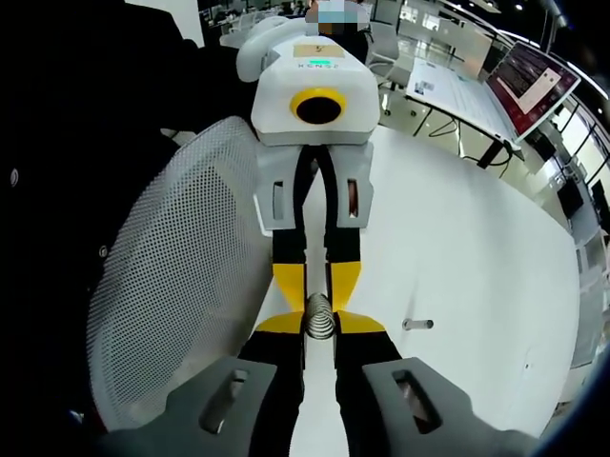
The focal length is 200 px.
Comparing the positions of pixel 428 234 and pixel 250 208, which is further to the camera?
pixel 428 234

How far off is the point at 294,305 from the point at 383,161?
0.336m

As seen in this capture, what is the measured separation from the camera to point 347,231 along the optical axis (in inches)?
5.19

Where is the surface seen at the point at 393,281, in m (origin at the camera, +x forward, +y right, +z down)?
(0.261, 0.113, 0.077)

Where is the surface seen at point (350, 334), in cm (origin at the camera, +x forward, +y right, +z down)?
(8.0, 1.7, 4.9)

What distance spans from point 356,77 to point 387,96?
100.43 inches

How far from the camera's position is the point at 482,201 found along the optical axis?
13.28 inches

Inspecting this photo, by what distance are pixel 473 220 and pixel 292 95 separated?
40.8cm

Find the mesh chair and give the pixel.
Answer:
(172, 276)

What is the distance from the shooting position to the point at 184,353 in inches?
6.81

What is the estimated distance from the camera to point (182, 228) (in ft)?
0.567

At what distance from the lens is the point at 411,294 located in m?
0.252

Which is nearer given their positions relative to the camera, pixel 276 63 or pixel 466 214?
pixel 276 63

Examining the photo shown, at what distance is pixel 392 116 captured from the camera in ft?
5.764

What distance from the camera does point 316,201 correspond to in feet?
1.051

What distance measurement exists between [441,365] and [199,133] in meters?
0.423

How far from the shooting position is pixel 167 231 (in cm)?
15.9

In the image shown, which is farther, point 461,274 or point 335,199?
point 461,274

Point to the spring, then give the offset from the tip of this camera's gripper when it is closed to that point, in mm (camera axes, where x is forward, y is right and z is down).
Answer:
(318, 317), offset (-18, -1, -9)
